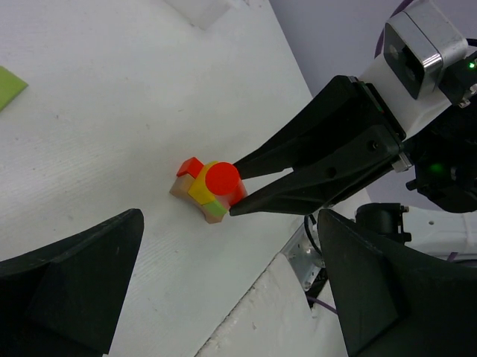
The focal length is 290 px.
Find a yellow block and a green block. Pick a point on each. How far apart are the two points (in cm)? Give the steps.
Yellow block: at (199, 193), depth ≈ 35.0 cm
Green block: at (12, 85), depth ≈ 26.6 cm
Offset in the image plane ≈ 19.1 cm
Depth offset = 35.0 - 26.6 = 8.4 cm
Straight-line distance = √(offset in the image plane² + depth offset²) = √(19.1² + 8.4²) = 20.9 cm
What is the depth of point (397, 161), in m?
0.20
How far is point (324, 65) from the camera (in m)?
0.69
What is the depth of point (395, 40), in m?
0.18
